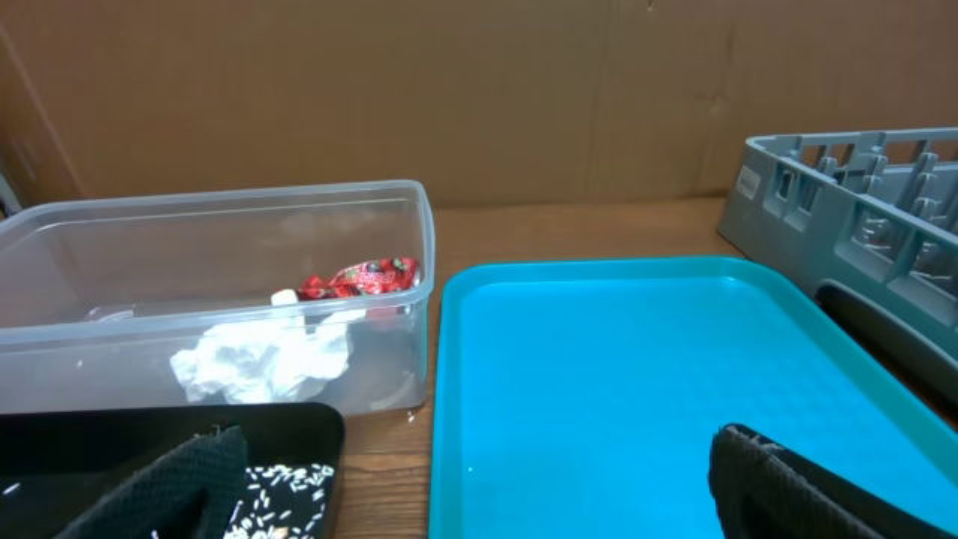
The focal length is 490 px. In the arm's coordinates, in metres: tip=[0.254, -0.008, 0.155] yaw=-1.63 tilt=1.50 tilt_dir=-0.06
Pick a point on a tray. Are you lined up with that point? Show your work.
Tray: pixel (609, 357)
Where the gripper would land if lowered straight down: below the image
Gap right in the image ≈ 0.096 m
Gap up in the image ≈ 0.219 m
Image right, in the arm's axes = (cos(yaw), sin(yaw)) = (cos(-1.63), sin(-1.63)) = (-0.059, -0.998)
Image up, in the arm's axes = (-sin(yaw), cos(yaw)) = (0.998, -0.059)
Move = gap right × image right + gap up × image up = 0.096 × (-0.059, -0.998) + 0.219 × (0.998, -0.059) = (0.213, -0.109) m
Target = tip + move = (0.254, -0.008) + (0.213, -0.109) = (0.467, -0.117) m
Distance to move = √(0.213² + (-0.109)²) = 0.239 m
Lined up (within 0.02 m)? 0.239 ≥ 0.02, so no
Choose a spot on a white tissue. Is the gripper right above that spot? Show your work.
White tissue: pixel (258, 361)
Where the gripper would land if lowered straight down: below the image
Gap right in the image ≈ -0.129 m
Gap up in the image ≈ 0.150 m
Image right, in the arm's axes = (cos(yaw), sin(yaw)) = (cos(-1.63), sin(-1.63)) = (-0.059, -0.998)
Image up, in the arm's axes = (-sin(yaw), cos(yaw)) = (0.998, -0.059)
Move = gap right × image right + gap up × image up = -0.129 × (-0.059, -0.998) + 0.150 × (0.998, -0.059) = (0.157, 0.120) m
Target = tip + move = (0.254, -0.008) + (0.157, 0.120) = (0.411, 0.112) m
Distance to move = √(0.157² + 0.120²) = 0.198 m
Lined up (within 0.02 m)? 0.198 ≥ 0.02, so no
